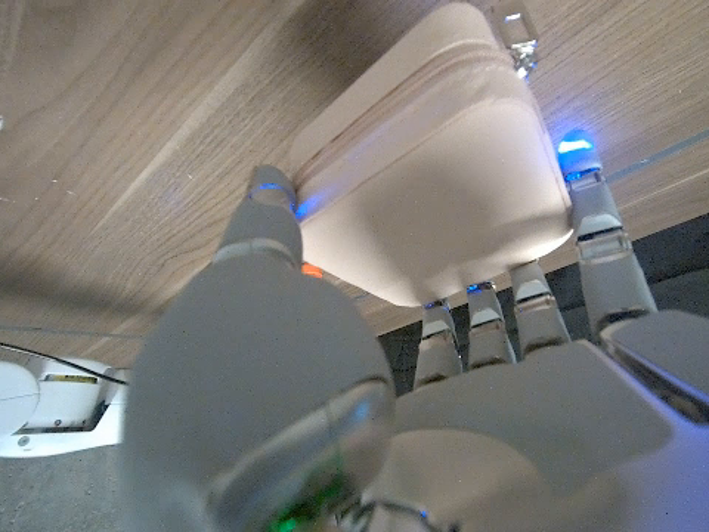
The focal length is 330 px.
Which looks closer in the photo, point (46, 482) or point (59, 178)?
point (59, 178)

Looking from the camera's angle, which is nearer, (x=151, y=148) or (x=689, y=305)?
(x=151, y=148)

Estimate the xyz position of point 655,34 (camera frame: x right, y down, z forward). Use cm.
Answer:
(23.6, -16.7, 23.5)

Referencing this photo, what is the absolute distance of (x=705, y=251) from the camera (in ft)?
1.731

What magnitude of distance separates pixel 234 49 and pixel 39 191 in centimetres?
21.1

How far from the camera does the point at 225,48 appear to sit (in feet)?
0.729

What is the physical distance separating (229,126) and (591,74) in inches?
11.79

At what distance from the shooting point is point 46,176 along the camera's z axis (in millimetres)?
295

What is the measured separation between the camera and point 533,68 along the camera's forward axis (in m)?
0.251

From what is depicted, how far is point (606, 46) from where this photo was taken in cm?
24.0

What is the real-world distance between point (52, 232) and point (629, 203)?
0.725 m

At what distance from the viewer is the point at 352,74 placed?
245mm

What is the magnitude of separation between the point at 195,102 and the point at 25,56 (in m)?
0.082

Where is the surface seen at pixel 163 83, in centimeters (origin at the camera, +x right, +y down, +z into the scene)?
(-12.2, -10.9, 23.8)

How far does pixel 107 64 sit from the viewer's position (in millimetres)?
225

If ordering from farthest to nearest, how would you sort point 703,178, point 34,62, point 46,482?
point 46,482 → point 703,178 → point 34,62

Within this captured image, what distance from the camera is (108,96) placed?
0.796 feet
